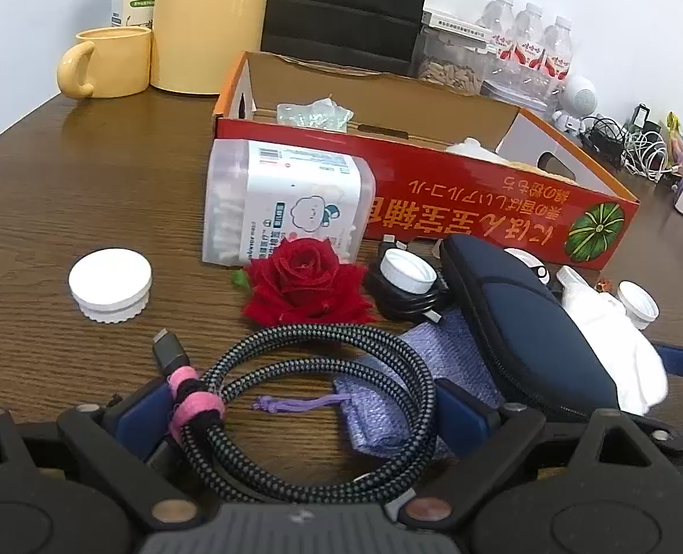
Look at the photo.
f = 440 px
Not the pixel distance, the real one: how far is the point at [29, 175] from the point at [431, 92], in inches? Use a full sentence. The distance of the point at [29, 175] from the point at [431, 92] is about 15.8 inches.
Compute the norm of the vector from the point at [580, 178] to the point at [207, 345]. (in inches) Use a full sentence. The point at [580, 178] and the point at [207, 345] sit about 14.2 inches from each other.
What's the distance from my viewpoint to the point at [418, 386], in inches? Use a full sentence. The range from the camera to the point at [418, 386] is 5.8 inches.
